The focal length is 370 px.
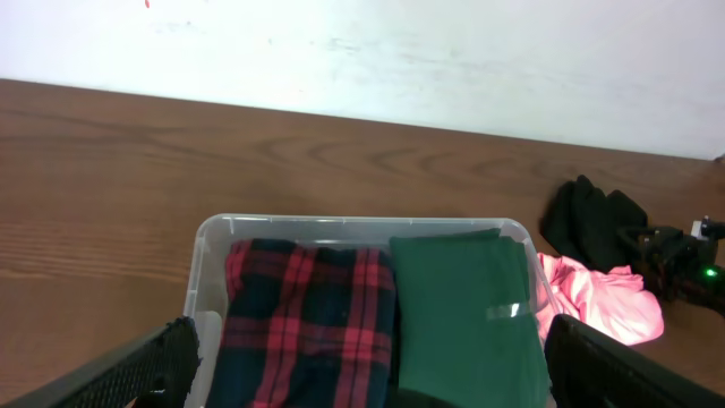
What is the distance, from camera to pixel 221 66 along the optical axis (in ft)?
2.001

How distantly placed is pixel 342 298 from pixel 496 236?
215 millimetres

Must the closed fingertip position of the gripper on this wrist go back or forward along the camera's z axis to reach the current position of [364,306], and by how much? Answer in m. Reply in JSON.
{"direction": "forward", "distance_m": 0.277}

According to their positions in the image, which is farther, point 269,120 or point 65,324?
point 269,120

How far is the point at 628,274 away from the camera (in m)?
0.585

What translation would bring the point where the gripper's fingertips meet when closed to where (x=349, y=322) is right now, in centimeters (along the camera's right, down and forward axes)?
(-1.4, 8.1, 26.5)

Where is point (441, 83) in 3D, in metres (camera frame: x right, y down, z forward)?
(0.139, -0.221, 0.666)

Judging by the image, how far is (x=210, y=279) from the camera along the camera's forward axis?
0.378 meters

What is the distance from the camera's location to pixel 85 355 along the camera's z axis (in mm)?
406

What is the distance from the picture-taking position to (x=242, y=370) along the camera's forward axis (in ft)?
1.054

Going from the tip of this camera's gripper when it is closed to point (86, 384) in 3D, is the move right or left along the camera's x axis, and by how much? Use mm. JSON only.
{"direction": "left", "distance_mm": 45}

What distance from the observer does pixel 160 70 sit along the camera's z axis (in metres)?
0.609

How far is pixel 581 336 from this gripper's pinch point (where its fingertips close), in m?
0.051

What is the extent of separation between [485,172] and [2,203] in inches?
29.26

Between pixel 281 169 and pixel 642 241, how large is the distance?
57.1cm

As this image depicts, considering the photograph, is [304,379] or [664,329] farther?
[664,329]

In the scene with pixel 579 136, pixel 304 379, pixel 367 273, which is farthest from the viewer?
pixel 579 136

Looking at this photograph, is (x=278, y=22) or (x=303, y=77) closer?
(x=278, y=22)

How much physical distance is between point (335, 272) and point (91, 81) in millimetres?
559

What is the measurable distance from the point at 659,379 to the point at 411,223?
372mm

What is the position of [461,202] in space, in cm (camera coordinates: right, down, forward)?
(16.9, -0.5, 64.3)

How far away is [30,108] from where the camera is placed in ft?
1.908

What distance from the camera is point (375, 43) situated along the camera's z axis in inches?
23.50

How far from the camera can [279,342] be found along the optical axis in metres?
0.337

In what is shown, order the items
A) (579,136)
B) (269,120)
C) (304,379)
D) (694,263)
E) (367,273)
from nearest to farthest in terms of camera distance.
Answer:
(304,379)
(367,273)
(694,263)
(269,120)
(579,136)

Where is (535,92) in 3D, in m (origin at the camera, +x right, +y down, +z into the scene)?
(0.323, -0.213, 0.693)

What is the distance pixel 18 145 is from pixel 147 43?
0.790 ft
